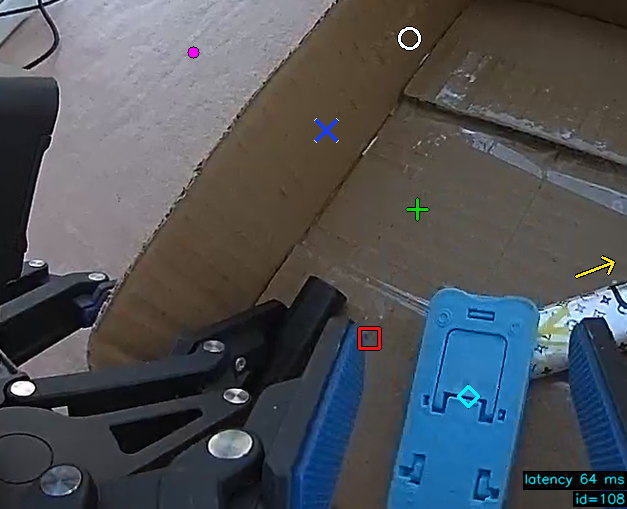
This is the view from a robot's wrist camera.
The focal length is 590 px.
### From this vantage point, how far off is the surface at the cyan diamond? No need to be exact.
That's 174mm.

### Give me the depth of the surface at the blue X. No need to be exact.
About 233mm from the camera.

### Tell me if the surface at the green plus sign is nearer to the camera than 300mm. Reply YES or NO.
YES

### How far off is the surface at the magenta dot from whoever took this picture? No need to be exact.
333mm or so.

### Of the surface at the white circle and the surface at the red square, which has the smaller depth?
Should be the surface at the red square.

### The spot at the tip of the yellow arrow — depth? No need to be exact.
It's about 191mm away.

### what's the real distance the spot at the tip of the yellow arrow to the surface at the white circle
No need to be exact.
~133mm

